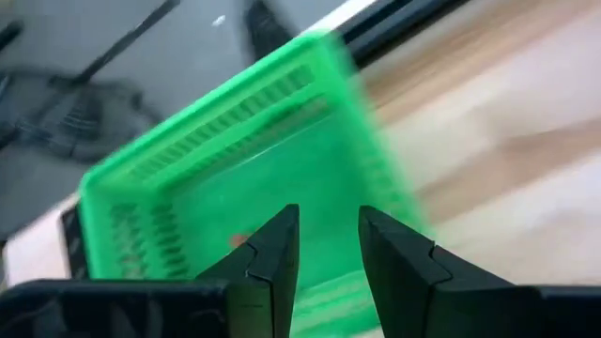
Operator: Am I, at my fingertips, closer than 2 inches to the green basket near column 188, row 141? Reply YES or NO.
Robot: NO.
